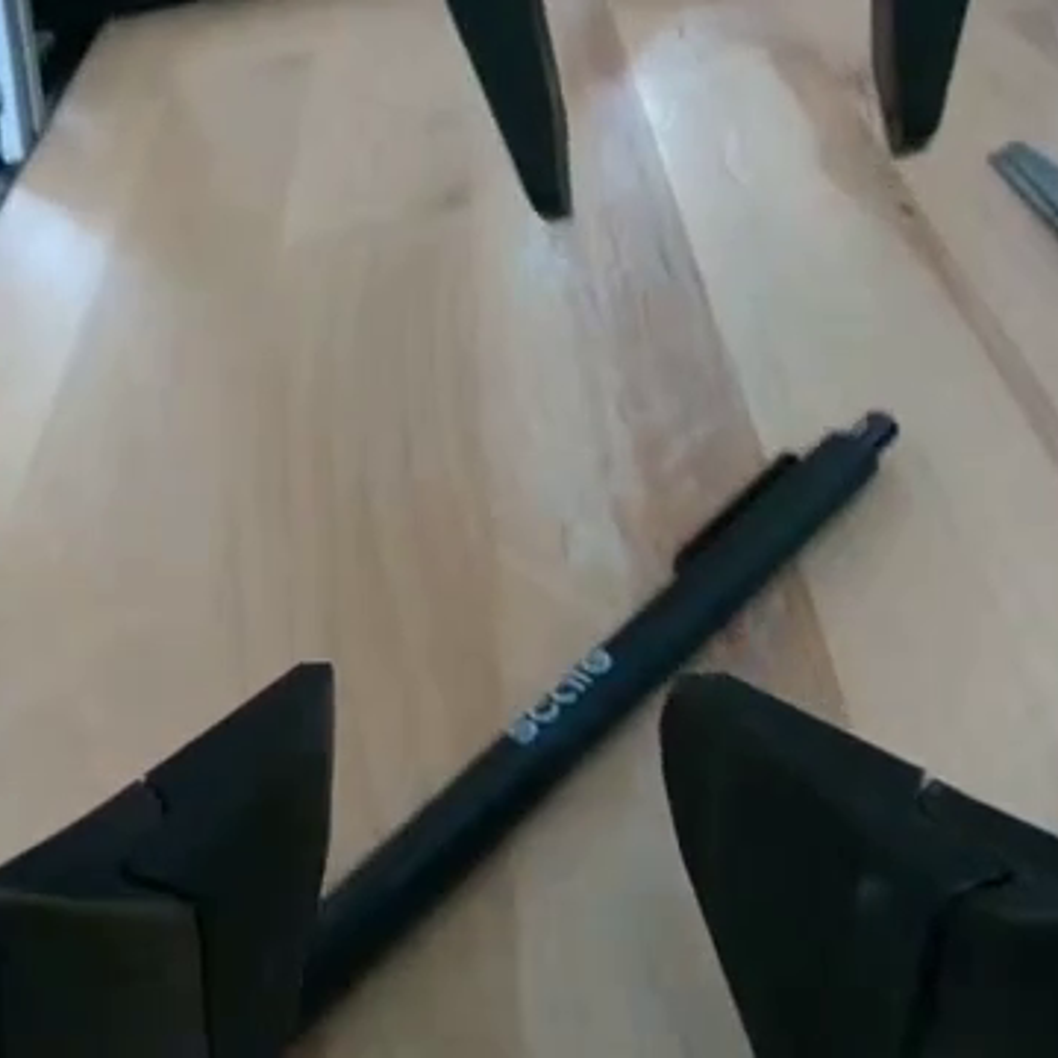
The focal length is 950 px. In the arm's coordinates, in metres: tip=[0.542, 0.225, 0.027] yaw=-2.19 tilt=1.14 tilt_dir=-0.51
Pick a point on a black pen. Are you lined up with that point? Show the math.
Black pen: at (786, 504)
Going straight down, the gripper lands at: (521, 782)
Gap right in the image ≈ 0.044 m
Gap up in the image ≈ 0.041 m
Image right, in the arm's axes = (cos(yaw), sin(yaw)) = (cos(-2.19), sin(-2.19)) = (-0.580, -0.814)
Image up, in the arm's axes = (-sin(yaw), cos(yaw)) = (0.814, -0.580)
Move = gap right × image right + gap up × image up = 0.044 × (-0.580, -0.814) + 0.041 × (0.814, -0.580) = (0.008, -0.060) m
Target = tip + move = (0.542, 0.225) + (0.008, -0.060) = (0.550, 0.165) m
Length of the move = √(0.008² + (-0.060)²) = 0.061 m
Lined up (within 0.02 m)? 0.061 ≥ 0.02, so no
